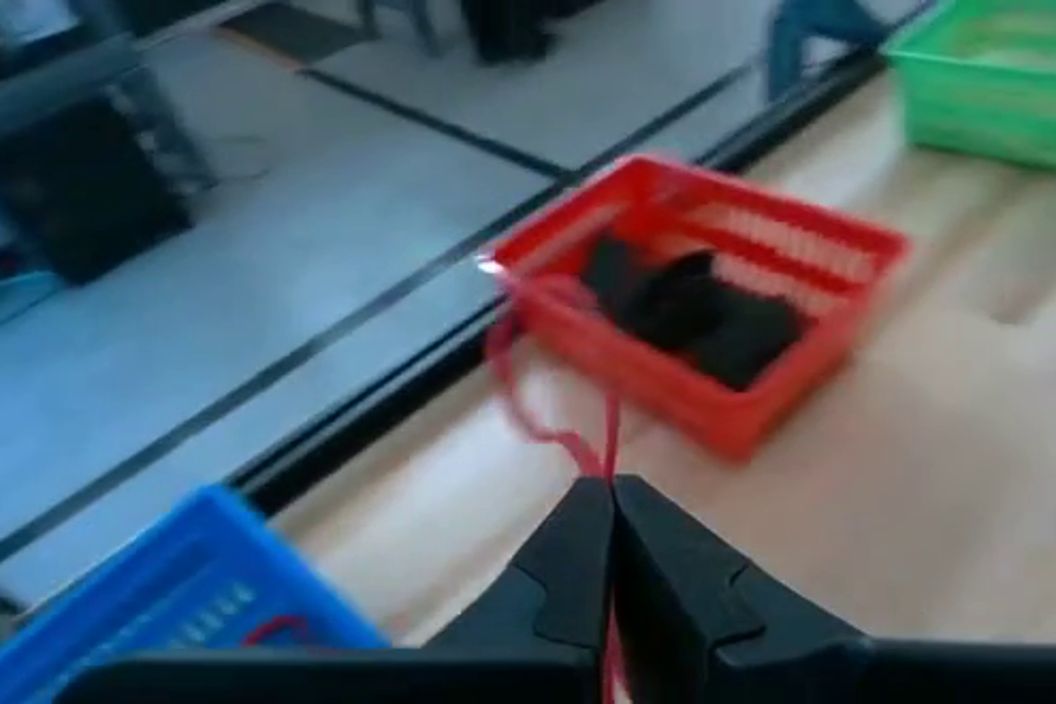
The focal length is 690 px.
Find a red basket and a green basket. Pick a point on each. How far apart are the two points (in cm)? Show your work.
Red basket: at (805, 254), depth ≈ 31.0 cm
Green basket: at (1054, 84), depth ≈ 33.4 cm
Difference across the image ≈ 15.9 cm
Depth difference = 33.4 - 31.0 = 2.4 cm
Total distance = sqrt(difference across the image^2 + depth difference^2) = sqrt(15.9^2 + 2.4^2) = 16.1 cm
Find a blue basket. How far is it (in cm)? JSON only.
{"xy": [208, 577], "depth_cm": 26.2}
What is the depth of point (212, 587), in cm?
26.4
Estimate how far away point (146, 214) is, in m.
2.449
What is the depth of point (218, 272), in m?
2.240
